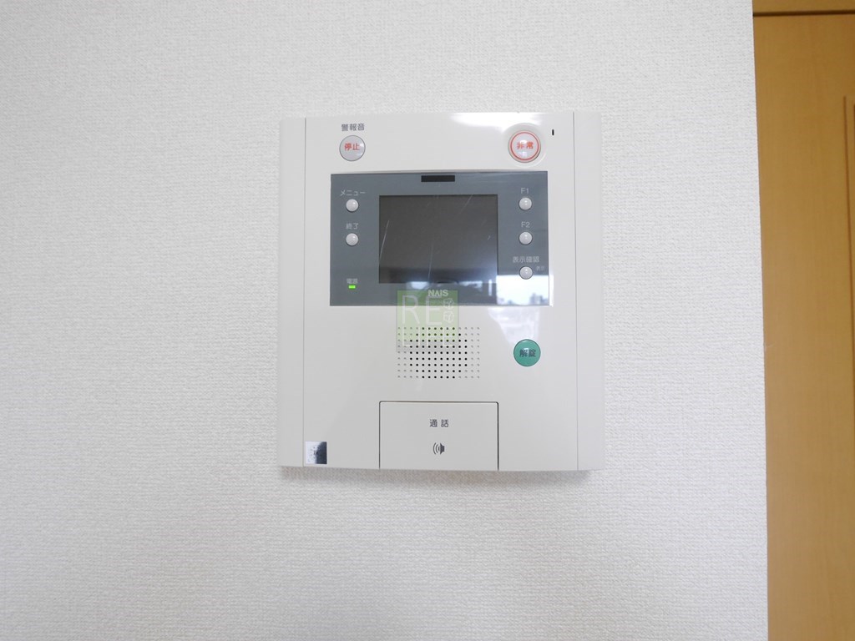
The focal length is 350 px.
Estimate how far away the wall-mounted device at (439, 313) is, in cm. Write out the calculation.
Edge pixels: (439, 113), (439, 471)
Actual span ≈ 23.2 cm
Span in the image = 471 - 113 = 358 px
Distance = focal length * actual span / span in the image = 350 * 23.2 / 358 = 22.7 cm
